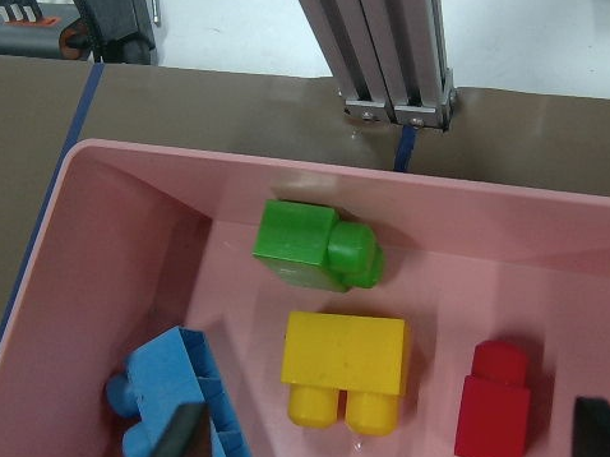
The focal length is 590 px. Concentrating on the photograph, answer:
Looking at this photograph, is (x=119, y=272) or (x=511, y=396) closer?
(x=511, y=396)

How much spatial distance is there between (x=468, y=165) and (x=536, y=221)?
97 millimetres

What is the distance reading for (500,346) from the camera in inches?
11.87

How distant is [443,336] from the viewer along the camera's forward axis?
1.093 feet

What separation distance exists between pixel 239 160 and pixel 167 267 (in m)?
0.14

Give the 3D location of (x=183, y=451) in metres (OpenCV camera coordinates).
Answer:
(-0.025, 0.046, 0.127)

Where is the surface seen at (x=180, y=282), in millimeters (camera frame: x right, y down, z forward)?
(-79, 34, 387)

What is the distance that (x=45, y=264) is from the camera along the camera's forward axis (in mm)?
305

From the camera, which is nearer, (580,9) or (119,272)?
(119,272)

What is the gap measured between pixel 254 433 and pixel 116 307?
0.358 feet

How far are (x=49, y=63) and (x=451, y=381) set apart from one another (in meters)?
0.38

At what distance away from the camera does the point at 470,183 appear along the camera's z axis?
25.0 centimetres

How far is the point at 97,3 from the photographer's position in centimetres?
54.2

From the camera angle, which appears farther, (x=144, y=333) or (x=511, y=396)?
(x=144, y=333)

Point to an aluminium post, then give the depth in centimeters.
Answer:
[374,8], 26.4 centimeters

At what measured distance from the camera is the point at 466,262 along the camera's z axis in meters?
0.34

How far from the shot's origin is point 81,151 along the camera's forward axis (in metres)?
0.31

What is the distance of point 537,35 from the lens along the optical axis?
44.6 cm
